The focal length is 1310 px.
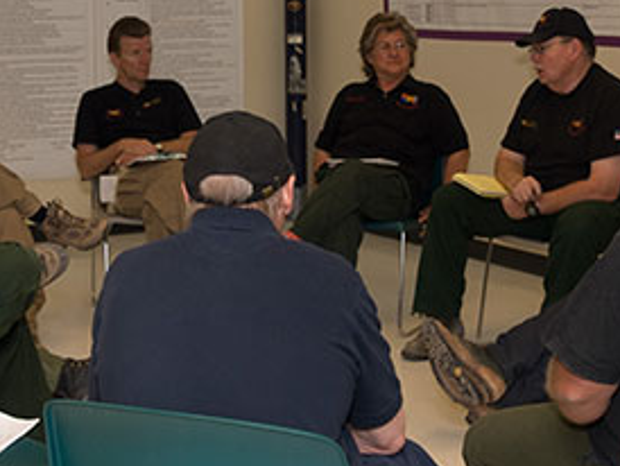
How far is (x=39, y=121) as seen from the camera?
6.96 m

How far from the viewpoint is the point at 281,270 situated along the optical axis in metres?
1.94

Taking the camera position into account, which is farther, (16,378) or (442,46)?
(442,46)

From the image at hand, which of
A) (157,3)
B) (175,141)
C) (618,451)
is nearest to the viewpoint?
(618,451)

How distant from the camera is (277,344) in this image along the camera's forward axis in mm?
1928

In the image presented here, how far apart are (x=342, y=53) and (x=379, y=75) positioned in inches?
68.3

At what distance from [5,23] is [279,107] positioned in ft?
5.60

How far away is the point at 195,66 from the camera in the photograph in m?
7.36

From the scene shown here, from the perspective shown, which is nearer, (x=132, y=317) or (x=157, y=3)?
(x=132, y=317)

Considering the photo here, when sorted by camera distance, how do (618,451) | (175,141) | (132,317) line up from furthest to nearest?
(175,141), (618,451), (132,317)

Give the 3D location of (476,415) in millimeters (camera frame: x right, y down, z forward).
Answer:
(447, 488, 3602)

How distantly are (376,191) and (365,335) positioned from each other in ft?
10.9

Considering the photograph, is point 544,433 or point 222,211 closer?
point 222,211

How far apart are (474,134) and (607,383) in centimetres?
441

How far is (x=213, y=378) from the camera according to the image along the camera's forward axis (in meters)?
1.93

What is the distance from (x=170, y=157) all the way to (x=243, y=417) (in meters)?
3.73

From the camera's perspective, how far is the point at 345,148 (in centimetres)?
577

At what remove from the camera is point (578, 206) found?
4.67 metres

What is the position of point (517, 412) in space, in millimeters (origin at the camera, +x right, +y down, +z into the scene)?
(408, 353, 2639)

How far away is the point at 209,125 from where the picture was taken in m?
2.13

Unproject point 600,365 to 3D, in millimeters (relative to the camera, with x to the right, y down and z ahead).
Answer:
(483, 218, 2222)

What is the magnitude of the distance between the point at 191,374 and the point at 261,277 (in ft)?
0.57

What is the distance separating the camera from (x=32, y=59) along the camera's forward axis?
6891mm
